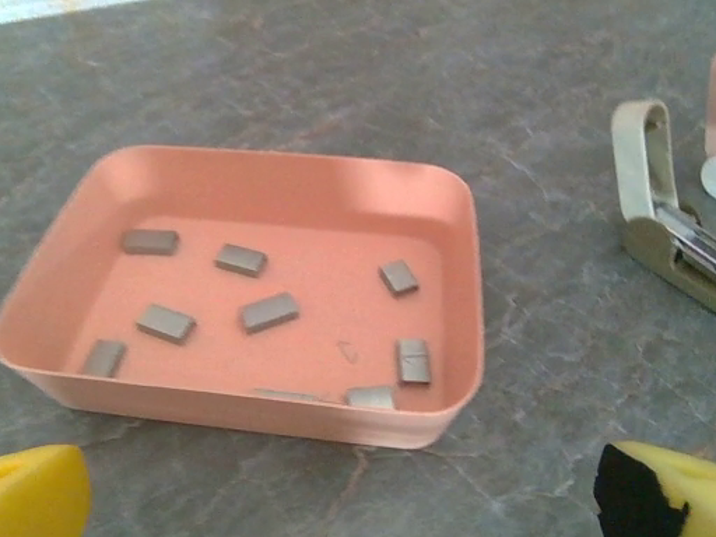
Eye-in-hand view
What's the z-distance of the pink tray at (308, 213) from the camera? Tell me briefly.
The z-distance from the camera to the pink tray at (308, 213) is 287 mm.
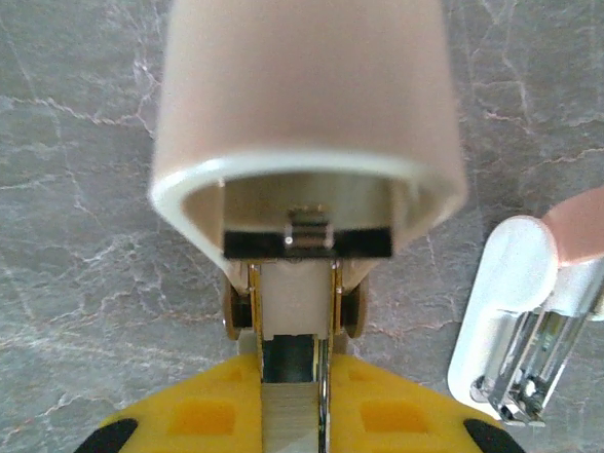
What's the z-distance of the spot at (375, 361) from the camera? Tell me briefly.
The z-distance from the camera to the spot at (375, 361) is 124 mm.
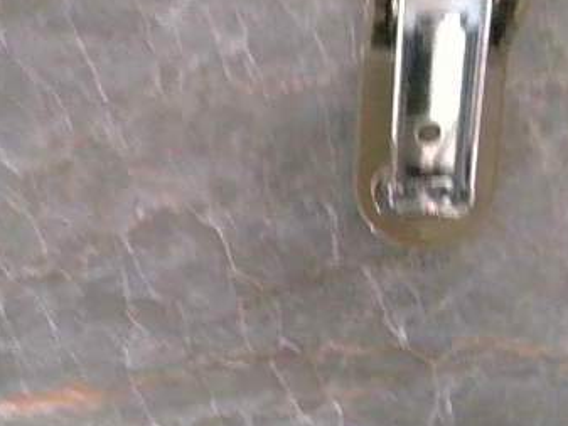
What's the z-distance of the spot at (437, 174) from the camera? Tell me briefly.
The z-distance from the camera to the spot at (437, 174) is 125 mm.
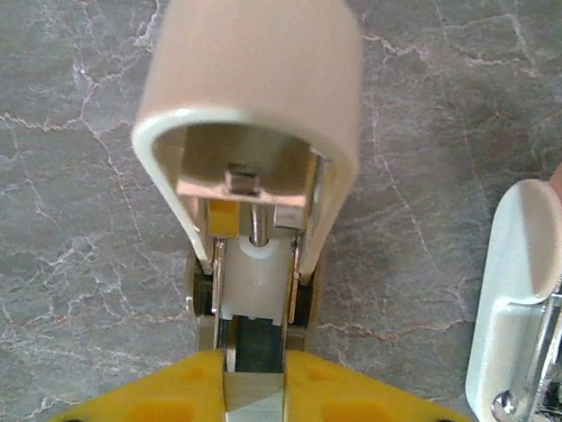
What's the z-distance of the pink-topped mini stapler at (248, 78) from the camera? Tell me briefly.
The z-distance from the camera to the pink-topped mini stapler at (248, 78) is 38 mm.
